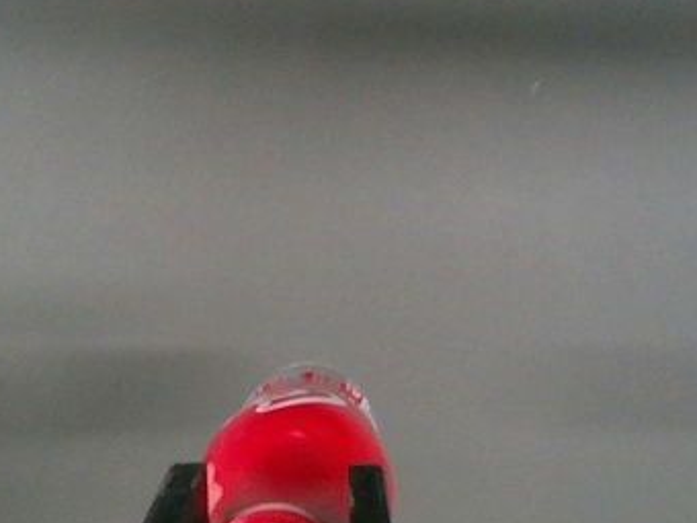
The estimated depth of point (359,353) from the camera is 21.0 inches.
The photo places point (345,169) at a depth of 20.3 inches.
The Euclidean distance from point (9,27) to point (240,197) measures 7.2 inches.
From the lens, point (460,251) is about 20.8 inches away.
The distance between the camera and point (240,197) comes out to 20.2 inches.
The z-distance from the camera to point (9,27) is 19.2 inches.
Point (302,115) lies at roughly 20.0 inches from the camera.
